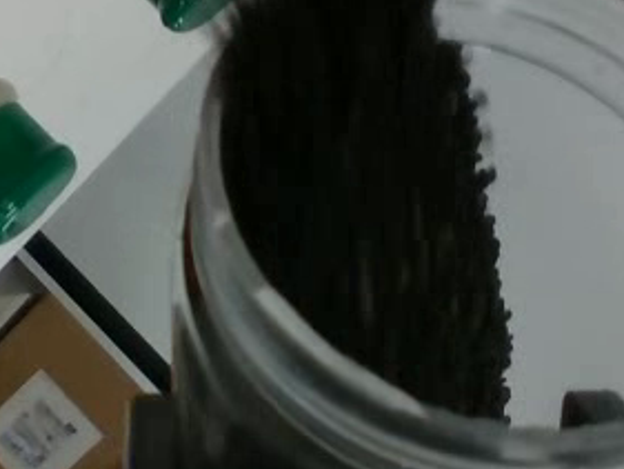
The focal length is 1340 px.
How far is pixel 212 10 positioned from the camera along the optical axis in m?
0.362

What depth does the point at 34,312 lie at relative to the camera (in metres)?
1.291

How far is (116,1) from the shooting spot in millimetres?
610

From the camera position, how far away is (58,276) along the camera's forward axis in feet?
3.328

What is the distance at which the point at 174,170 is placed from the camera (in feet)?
3.272

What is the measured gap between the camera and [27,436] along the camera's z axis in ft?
4.251
